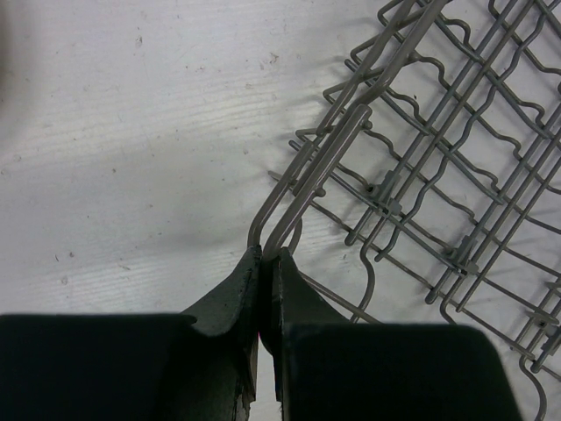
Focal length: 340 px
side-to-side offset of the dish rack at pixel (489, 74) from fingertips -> Right: 15 cm.
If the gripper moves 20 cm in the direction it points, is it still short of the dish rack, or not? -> No.
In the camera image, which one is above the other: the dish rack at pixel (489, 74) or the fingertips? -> The dish rack at pixel (489, 74).
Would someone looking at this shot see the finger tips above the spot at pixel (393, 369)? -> Yes.
